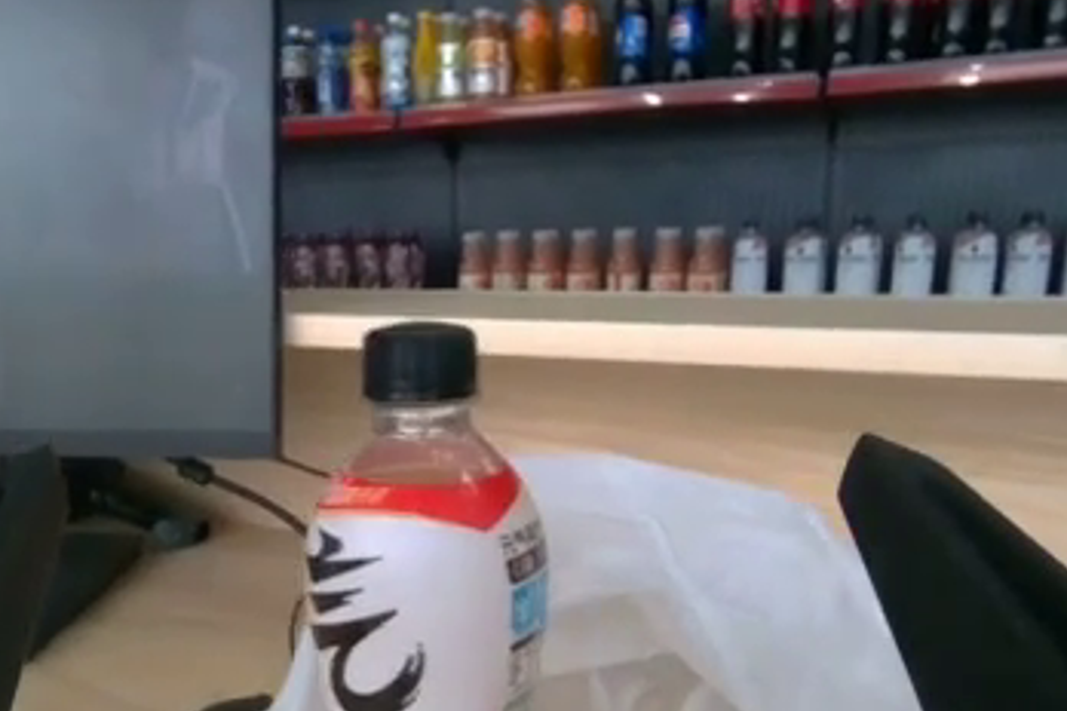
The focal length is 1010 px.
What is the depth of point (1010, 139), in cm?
164.1
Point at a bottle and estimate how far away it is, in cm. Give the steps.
Position in the image: (430, 550)
Opposite edges: (317, 669), (538, 669)
Span in the image = 538 - 317 = 221 px
True span ≈ 6.1 cm
Distance = focal length * true span / span in the image = 1010 * 6.1 / 221 = 27.9 cm
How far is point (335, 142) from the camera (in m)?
2.047
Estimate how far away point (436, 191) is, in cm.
202.1
